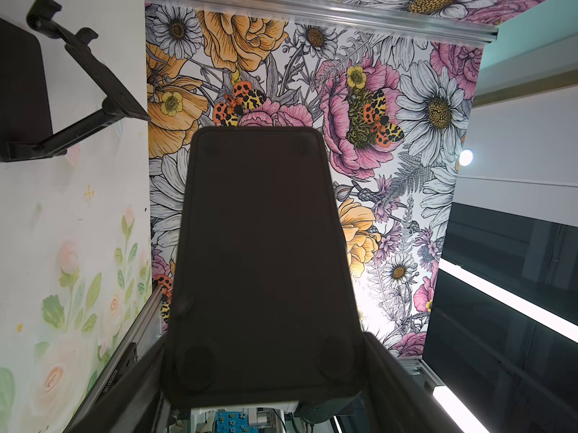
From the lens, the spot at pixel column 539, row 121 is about 159.9cm away.
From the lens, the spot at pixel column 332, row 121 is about 71.5cm away.
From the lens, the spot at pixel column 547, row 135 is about 156.7cm away.
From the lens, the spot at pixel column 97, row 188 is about 35.8cm away.
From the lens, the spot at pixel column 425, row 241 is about 88.7cm away.
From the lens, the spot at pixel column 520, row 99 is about 168.4cm away.
